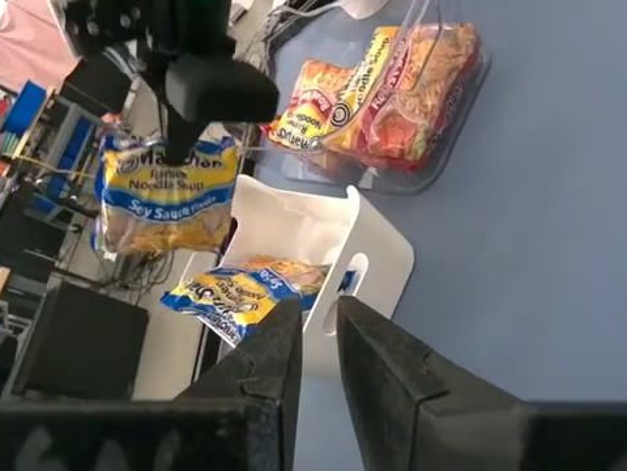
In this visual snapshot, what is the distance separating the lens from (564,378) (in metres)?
0.230

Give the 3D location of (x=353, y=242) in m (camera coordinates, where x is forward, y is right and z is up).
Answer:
(0.274, 0.025, -0.005)

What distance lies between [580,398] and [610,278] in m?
0.065

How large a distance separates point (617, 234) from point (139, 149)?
1.015ft

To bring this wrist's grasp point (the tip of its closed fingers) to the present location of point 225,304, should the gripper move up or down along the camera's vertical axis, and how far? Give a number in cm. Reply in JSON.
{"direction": "down", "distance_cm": 3.4}

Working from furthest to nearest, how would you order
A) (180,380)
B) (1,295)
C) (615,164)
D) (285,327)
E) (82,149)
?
(82,149), (1,295), (180,380), (615,164), (285,327)

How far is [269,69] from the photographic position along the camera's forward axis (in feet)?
2.193

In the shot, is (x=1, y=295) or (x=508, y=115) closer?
(x=508, y=115)

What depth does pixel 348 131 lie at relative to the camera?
376 mm

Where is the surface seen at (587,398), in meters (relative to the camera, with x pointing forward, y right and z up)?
(0.220, 0.136, -0.082)

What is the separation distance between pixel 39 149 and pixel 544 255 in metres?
4.738

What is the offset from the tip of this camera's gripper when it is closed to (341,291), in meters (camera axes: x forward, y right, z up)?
(0.189, 0.018, -0.019)

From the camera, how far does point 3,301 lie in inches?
96.57

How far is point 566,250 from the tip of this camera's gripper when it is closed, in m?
0.208

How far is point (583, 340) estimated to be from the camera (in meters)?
0.232

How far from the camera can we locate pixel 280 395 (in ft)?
0.197

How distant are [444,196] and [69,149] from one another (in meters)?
4.755

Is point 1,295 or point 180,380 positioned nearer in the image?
point 180,380

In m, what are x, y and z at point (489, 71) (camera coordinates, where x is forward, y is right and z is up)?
(0.357, 0.142, 0.134)

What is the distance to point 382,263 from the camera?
0.299 meters

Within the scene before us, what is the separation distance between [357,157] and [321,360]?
7.14 inches

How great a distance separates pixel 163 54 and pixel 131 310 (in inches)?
100.53

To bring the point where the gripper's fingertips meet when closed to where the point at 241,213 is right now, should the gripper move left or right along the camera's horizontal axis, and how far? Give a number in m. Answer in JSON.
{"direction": "left", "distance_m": 0.076}

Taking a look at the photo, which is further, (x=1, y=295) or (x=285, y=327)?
(x=1, y=295)

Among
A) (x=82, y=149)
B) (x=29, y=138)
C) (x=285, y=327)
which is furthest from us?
(x=82, y=149)

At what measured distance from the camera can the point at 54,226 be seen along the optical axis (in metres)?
3.660

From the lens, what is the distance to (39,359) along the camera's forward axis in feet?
6.725
